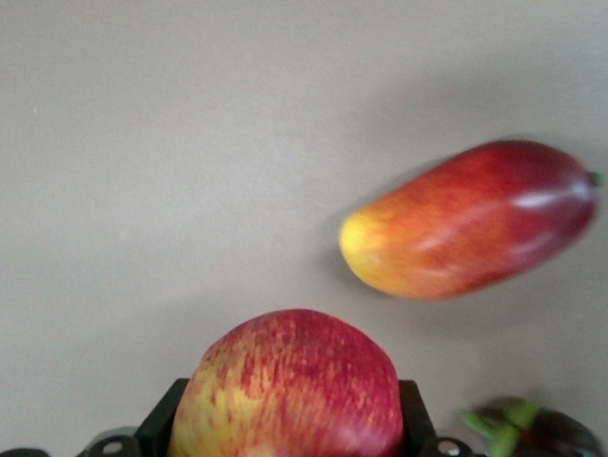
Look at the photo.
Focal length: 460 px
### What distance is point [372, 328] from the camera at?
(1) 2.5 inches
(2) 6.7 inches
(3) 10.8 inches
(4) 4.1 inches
3

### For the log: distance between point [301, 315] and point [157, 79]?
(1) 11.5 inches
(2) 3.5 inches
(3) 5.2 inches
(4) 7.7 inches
4

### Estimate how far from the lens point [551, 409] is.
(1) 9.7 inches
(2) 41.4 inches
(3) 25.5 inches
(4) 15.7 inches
1

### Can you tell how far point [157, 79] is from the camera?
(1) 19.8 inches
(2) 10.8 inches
2

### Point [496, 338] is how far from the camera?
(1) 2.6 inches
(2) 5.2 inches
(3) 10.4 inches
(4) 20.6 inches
3

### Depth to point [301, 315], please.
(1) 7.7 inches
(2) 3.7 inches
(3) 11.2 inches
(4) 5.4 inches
4

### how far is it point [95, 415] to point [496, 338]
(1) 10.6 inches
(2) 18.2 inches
1

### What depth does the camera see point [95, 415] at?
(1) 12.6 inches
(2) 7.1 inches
1

